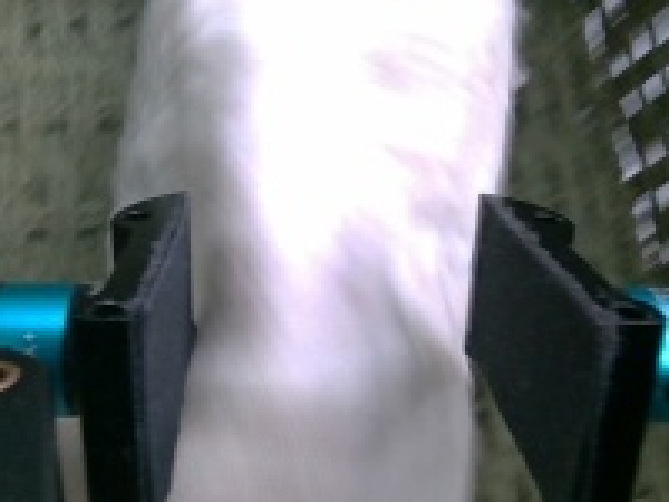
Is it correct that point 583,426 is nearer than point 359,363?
Yes

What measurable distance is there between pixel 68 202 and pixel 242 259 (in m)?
0.058

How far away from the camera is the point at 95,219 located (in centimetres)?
15.3

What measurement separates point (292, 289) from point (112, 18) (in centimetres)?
9.4

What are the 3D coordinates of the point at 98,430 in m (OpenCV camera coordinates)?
(-0.025, 0.019, 0.074)

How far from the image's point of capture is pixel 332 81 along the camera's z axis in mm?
141

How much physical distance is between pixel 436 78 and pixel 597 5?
87mm

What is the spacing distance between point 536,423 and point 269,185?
0.177 feet

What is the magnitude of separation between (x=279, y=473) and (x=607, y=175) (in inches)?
4.92

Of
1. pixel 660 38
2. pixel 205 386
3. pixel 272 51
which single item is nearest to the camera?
pixel 205 386

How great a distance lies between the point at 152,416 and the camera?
7.7 cm

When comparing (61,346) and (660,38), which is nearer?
(61,346)

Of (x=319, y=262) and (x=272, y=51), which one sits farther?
(x=272, y=51)

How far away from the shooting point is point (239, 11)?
136 millimetres

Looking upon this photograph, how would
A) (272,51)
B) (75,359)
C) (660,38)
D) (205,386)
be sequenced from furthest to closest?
(660,38) → (272,51) → (205,386) → (75,359)

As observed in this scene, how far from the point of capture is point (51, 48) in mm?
161

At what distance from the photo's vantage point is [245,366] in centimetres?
10.8

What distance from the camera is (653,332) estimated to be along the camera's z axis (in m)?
0.076

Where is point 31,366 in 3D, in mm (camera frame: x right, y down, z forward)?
(-30, 11, 69)

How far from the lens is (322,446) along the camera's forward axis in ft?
0.352

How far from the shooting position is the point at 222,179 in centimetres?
11.8

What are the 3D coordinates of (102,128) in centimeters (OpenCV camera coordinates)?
(-5.3, -2.8, 15.9)

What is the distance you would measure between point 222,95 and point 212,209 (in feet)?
0.069
